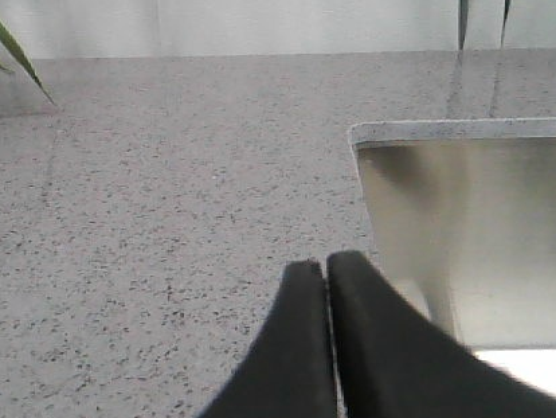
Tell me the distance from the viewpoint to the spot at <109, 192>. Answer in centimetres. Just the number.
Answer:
35.8
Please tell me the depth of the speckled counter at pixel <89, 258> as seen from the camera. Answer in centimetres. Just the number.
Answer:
30.4
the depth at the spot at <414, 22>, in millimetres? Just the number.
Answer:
564
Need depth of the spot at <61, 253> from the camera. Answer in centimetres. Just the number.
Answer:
30.8
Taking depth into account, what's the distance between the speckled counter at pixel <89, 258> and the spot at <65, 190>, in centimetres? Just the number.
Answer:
7.2
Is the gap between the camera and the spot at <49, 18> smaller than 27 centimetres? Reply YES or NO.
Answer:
NO
